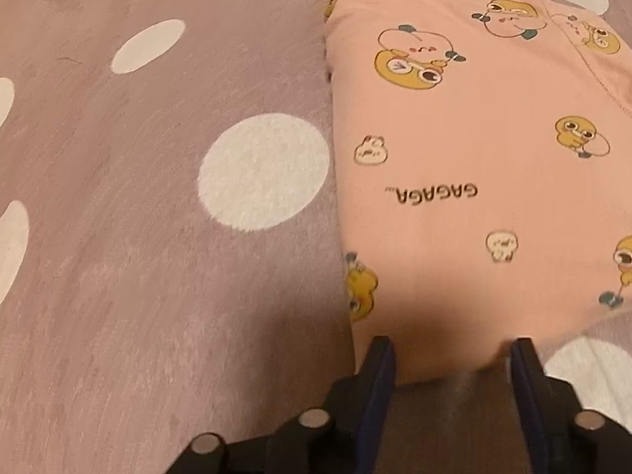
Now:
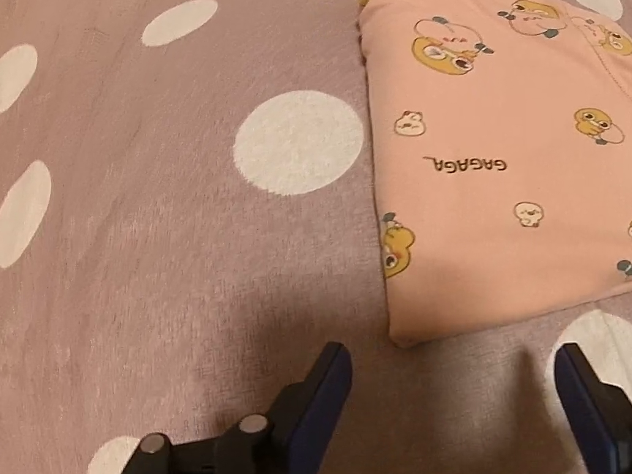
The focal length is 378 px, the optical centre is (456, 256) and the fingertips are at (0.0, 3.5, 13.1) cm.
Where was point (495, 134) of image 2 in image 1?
[465, 154]
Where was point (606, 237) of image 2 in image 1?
[589, 265]
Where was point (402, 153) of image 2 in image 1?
[362, 185]
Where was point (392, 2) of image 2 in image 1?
[356, 11]
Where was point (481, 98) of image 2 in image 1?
[450, 114]
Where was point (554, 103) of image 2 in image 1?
[532, 113]
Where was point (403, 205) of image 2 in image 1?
[364, 244]
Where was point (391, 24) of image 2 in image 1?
[353, 37]
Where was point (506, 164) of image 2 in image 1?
[477, 189]
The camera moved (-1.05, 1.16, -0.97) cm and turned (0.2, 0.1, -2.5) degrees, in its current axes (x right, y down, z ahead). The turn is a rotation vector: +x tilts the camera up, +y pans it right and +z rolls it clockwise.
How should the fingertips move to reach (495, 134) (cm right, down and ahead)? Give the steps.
Same point in image 1: (465, 154)
Lens distortion: small
Corrected for the turn = (465, 154) rotated by (-0.2, -0.1, 2.5) degrees = (469, 156)
Disparity in x = 469 - 495 = -26 px
Pixels from centre = 469 - 456 = 13 px
Depth = (focal length * move right - pixels from centre * move ahead) / disparity = (378 * (-1.05) - 13 * (-0.97)) / (-26) = (-396.9 - (-12.61)) / (-26) = -384.29 / (-26) = 14.8 cm
Right of the camera ~ 1.6 cm
Down from the camera ~ -5.0 cm
Offset = (right, down, depth) - fingertips = (1.6, -5.0, 14.8) - (0.0, 3.5, 13.1) = (1.6, -8.5, 1.7) cm
Is that point where the fingertips would close? no
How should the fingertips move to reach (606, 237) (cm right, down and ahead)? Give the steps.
Same point in image 1: (589, 265)
Lens distortion: too large to triangulate
Depth by eye ~ 15.2 cm
Right of the camera ~ 6.4 cm
Down from the camera ~ -0.8 cm
Offset = (right, down, depth) - fingertips = (6.4, -0.8, 15.2) - (0.0, 3.5, 13.1) = (6.4, -4.3, 2.1) cm
Is that point where the fingertips would close? no
